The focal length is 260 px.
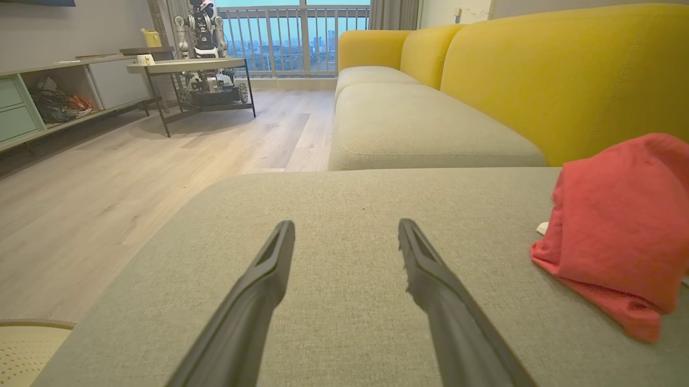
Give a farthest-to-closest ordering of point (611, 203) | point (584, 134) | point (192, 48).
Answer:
point (192, 48) → point (584, 134) → point (611, 203)

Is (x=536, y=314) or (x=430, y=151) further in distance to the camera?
(x=430, y=151)

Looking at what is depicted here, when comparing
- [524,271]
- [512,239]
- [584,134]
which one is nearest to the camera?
[524,271]

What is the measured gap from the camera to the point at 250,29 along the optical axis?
3.094 metres

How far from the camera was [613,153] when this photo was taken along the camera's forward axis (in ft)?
0.764

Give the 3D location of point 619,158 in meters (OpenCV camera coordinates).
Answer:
(0.247, -0.025, 0.225)

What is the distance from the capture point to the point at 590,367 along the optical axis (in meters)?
0.181

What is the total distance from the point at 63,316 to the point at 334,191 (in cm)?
86.0

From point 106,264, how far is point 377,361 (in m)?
1.026

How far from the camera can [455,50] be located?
4.113 ft

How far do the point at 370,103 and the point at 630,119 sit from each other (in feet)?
2.473

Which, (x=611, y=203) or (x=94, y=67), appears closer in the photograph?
(x=611, y=203)

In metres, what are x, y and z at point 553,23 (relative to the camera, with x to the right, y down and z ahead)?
(0.570, -0.440, 0.685)

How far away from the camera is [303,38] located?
3116mm

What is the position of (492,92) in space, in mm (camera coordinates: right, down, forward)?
(529, -333, 925)

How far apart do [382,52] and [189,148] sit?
1760mm

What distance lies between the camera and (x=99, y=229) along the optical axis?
0.954 meters

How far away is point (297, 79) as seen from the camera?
3263 millimetres

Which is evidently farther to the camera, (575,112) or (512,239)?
(575,112)

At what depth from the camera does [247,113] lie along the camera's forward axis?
2.219 metres

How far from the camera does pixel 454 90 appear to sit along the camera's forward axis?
4.117 feet

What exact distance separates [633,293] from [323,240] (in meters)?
0.276

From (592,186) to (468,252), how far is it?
0.125 m
